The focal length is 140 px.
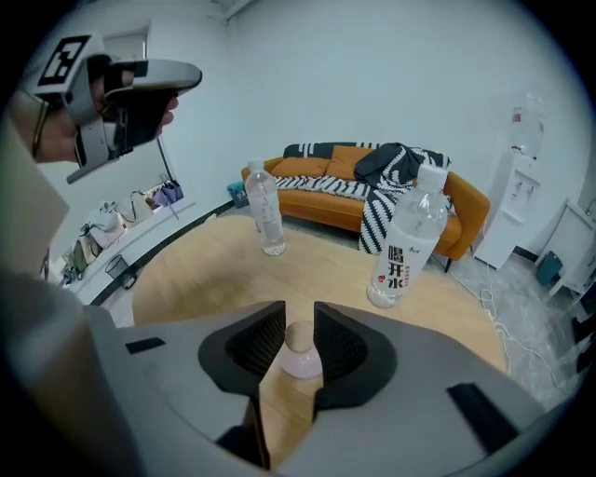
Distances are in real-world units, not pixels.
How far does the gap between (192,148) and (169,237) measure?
3.381 feet

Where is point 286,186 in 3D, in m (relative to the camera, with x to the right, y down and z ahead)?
(-0.097, -0.386, 1.092)

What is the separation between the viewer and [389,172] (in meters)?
0.77

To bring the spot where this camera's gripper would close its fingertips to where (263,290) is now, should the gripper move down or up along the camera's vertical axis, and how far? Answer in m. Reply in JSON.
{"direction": "down", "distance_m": 0.066}

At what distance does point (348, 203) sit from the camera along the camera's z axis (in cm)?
79.7

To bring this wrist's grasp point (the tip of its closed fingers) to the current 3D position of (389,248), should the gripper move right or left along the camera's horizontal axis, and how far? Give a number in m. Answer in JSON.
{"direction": "right", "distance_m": 0.127}

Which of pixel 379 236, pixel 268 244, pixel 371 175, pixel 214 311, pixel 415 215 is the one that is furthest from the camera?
pixel 371 175

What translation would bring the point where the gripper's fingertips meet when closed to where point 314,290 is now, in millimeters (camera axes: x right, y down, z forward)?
(39, 60, 172)

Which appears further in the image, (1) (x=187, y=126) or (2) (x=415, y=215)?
(1) (x=187, y=126)

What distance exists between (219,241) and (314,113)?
1451 millimetres

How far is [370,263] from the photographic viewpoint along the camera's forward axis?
12.22 inches

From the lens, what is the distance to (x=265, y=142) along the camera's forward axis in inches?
62.34

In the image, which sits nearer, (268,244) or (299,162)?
(268,244)

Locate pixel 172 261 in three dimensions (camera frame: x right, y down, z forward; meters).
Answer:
(-0.427, 0.089, 0.384)

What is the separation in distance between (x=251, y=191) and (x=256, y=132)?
1.86 m

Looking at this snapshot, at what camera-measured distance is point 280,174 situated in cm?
125.9

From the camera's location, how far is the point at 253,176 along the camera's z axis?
0.25m

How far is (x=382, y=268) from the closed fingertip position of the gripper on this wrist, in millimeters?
157

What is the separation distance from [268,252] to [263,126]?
1.81 m

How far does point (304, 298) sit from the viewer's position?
26.6cm

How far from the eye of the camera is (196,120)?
1.10 m

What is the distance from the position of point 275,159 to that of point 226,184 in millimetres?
793

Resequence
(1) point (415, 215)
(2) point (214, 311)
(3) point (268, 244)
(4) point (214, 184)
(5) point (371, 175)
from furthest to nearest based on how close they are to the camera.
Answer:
(4) point (214, 184)
(5) point (371, 175)
(3) point (268, 244)
(2) point (214, 311)
(1) point (415, 215)

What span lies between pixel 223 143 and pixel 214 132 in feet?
0.54

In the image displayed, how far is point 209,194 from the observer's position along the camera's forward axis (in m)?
1.56

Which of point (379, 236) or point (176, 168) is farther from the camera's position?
point (176, 168)

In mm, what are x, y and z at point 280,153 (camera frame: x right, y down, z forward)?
(-216, -997, 1576)
